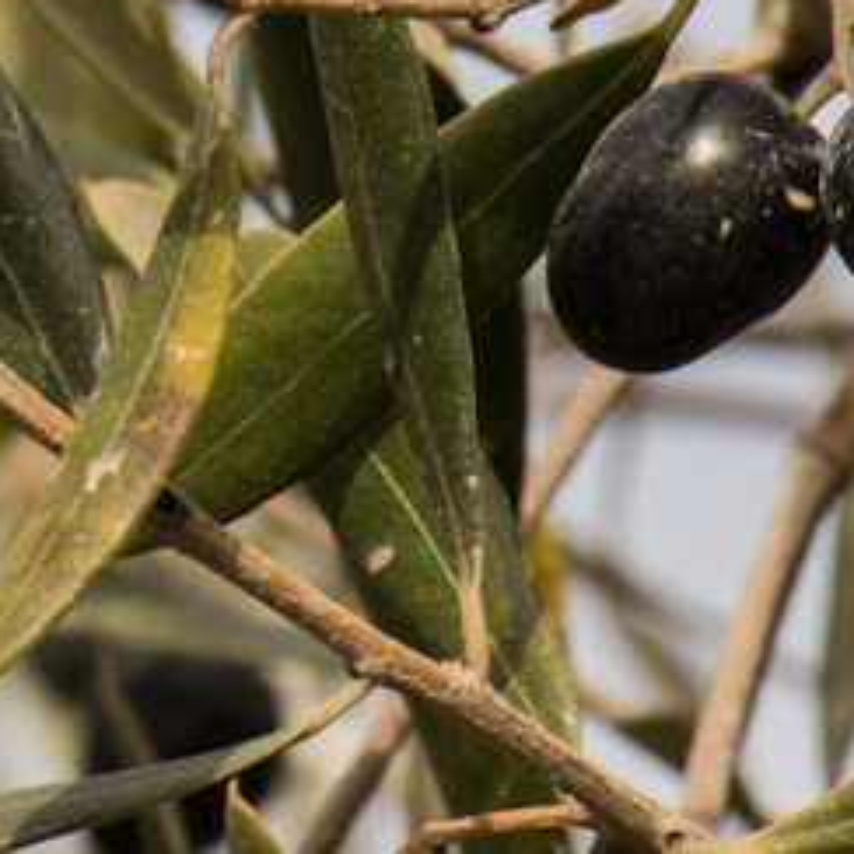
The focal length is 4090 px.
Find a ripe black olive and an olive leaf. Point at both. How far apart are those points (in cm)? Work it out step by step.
Ripe black olive: pixel (687, 222), depth ≈ 29.1 cm
Olive leaf: pixel (124, 421), depth ≈ 26.8 cm
Offset in the image plane ≈ 4.2 cm
Depth offset = 29.1 − 26.8 = 2.3 cm
Total distance = √(offset in the image plane² + depth offset²) = √(4.2² + 2.3²) = 4.8 cm
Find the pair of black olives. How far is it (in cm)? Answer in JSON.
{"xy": [792, 194], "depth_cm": 29.8}
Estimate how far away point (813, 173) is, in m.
0.301
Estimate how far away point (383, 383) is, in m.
0.295
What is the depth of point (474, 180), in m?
0.298
